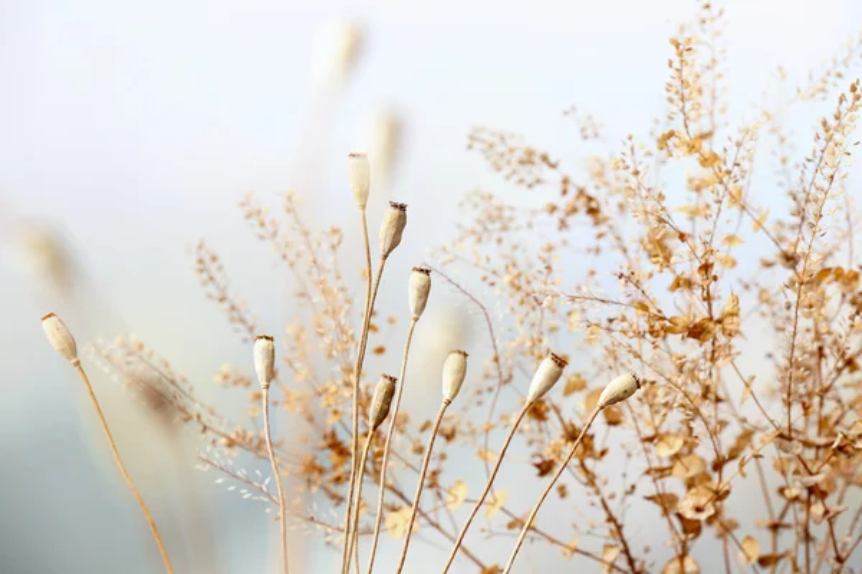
the dried poppy seed pod @ (x=392, y=227) aperture needed:
0.6 centimetres
the beige seed capsule @ (x=381, y=401) longest visible dimension:
1.6 centimetres
longest extent of the dried poppy seed pod @ (x=392, y=227):
1.6 centimetres
